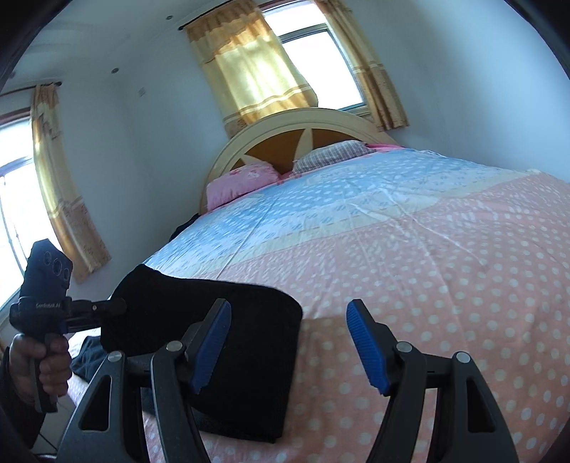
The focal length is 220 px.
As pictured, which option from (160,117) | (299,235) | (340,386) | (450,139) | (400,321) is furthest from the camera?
(160,117)

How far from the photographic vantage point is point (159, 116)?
1.756 metres

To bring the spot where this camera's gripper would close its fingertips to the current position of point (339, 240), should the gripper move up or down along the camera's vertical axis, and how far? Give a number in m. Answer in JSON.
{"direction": "up", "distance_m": 0.046}

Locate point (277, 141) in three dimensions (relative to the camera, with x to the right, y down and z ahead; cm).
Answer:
(-8.3, -88.3, 172.5)

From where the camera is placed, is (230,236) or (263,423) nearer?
(263,423)

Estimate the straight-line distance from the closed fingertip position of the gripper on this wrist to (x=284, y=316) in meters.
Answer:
0.093

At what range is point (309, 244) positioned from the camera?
432mm

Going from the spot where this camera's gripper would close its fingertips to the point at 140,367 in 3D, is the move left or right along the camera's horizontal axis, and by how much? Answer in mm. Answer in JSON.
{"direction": "left", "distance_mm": 57}

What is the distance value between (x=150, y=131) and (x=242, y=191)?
150.2 centimetres

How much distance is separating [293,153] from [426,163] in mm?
1274

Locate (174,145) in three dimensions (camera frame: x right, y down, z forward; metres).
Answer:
(-1.162, -1.033, 1.890)

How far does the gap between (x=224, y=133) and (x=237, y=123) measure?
16.6 cm

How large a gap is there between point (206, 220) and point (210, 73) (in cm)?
147.4

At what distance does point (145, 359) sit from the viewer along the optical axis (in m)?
0.065

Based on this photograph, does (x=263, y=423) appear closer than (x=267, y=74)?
Yes

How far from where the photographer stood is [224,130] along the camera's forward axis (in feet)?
5.876

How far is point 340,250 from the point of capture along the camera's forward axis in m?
0.358

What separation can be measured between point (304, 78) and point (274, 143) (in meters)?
0.680

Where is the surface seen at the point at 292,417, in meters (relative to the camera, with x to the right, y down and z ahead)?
(0.004, 0.135, 0.134)

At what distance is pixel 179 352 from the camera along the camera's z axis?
68 mm

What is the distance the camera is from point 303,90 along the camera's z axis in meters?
1.545

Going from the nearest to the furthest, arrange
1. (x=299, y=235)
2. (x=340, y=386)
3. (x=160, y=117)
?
(x=340, y=386) → (x=299, y=235) → (x=160, y=117)

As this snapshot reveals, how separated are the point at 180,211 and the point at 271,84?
1592mm

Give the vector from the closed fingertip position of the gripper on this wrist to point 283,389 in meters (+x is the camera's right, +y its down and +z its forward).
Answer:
(-0.004, 0.080, 0.023)

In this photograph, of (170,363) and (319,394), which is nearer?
(170,363)

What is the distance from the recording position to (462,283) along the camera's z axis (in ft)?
0.554

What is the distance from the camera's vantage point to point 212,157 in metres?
1.909
